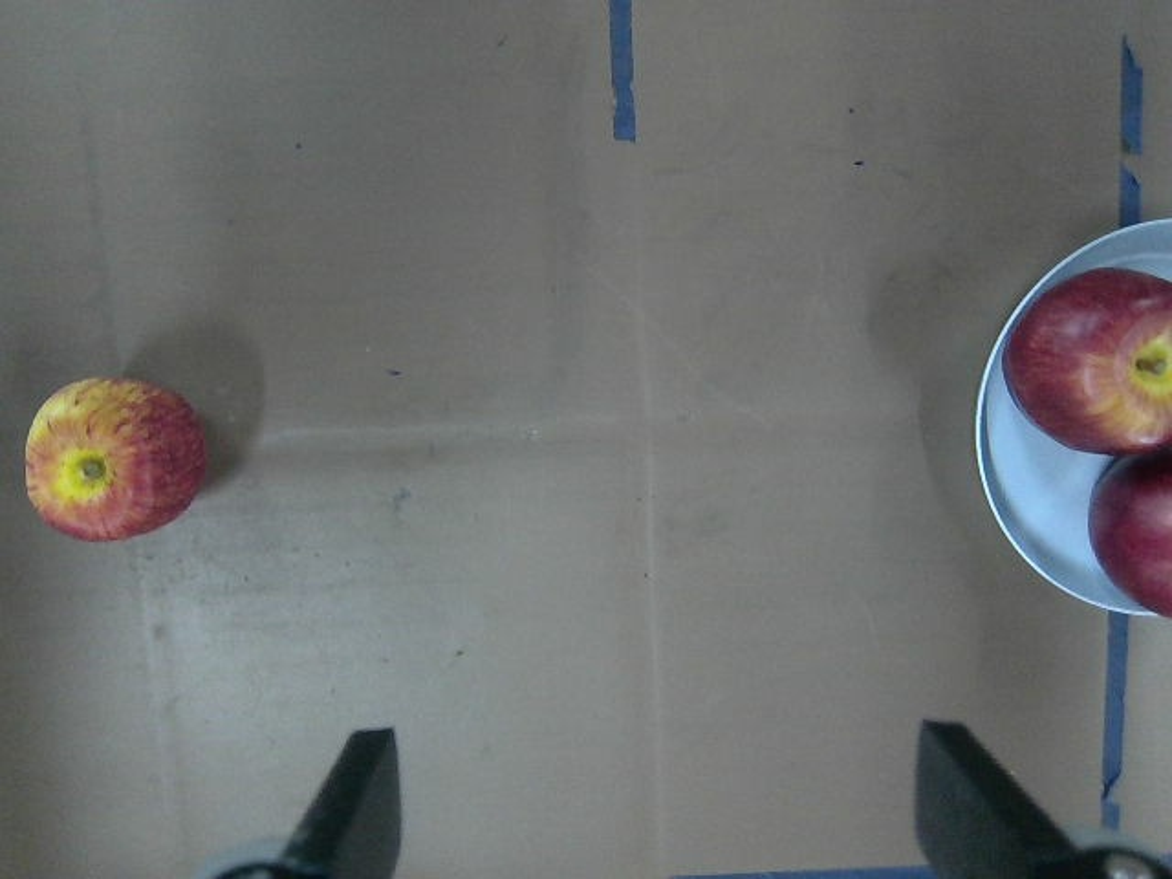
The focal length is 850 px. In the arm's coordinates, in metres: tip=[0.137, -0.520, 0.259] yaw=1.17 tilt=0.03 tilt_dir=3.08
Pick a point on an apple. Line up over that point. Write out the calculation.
Apple: pixel (116, 449)
Spot straight below the gripper: (622, 526)
Error right in the image ≈ -0.208 m
Error up in the image ≈ 0.045 m
Image right, in the arm's axes = (cos(yaw), sin(yaw)) = (cos(1.17), sin(1.17)) = (0.390, 0.921)
Image up, in the arm's axes = (-sin(yaw), cos(yaw)) = (-0.921, 0.390)
Move = error right * image right + error up * image up = -0.208 * (0.390, 0.921) + 0.045 * (-0.921, 0.390) = (-0.123, -0.174) m
Target = tip + move = (0.137, -0.520) + (-0.123, -0.174) = (0.014, -0.694) m
Length of the move = sqrt((-0.123)^2 + (-0.174)^2) = 0.213 m
Lined up before moving (within 0.02 m)? 0.213 >= 0.02, so no
